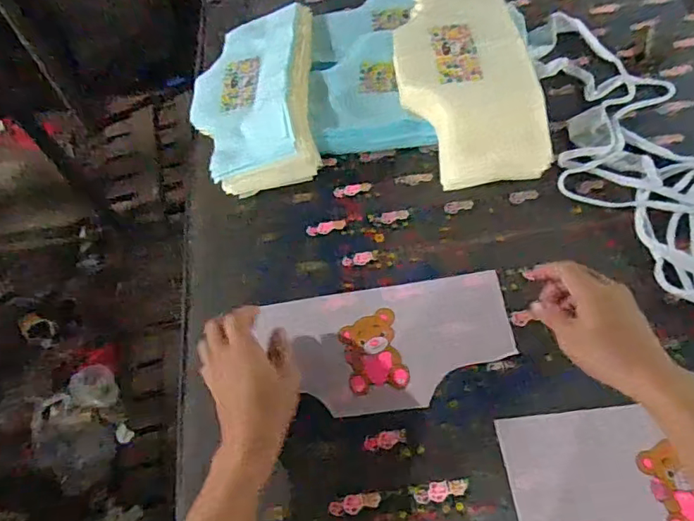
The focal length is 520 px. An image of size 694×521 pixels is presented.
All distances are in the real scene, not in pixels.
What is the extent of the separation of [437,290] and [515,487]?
0.204 metres

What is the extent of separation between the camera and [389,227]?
0.613 m

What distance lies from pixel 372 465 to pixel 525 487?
13.7cm

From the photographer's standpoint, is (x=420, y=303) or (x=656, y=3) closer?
(x=420, y=303)

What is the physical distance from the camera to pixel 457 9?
673 millimetres

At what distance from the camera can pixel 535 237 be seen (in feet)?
1.927

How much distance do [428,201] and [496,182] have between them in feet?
0.279

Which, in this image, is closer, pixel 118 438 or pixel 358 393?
pixel 358 393

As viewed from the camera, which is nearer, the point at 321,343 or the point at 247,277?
the point at 321,343

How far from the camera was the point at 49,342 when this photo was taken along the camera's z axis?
62.16 inches

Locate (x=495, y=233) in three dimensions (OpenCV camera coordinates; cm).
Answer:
(17.0, -3.1, 59.5)

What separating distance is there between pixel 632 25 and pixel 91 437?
151.9 centimetres

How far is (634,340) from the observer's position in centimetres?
41.7

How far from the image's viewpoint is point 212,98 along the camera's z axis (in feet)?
2.384

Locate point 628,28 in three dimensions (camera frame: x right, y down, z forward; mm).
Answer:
(392, -322, 726)

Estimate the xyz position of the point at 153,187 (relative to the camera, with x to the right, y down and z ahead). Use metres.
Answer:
(-0.689, -0.261, 1.893)

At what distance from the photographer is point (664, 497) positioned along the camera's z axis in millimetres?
433

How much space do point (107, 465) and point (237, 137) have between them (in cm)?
115.7

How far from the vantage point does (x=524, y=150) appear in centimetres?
60.5

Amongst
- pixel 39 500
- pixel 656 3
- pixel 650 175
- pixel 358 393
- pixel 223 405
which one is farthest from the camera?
pixel 39 500

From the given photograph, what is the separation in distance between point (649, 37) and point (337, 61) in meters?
0.427

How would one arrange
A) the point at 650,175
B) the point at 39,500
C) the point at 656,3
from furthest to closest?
the point at 39,500
the point at 656,3
the point at 650,175

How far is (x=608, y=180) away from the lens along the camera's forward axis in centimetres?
60.3
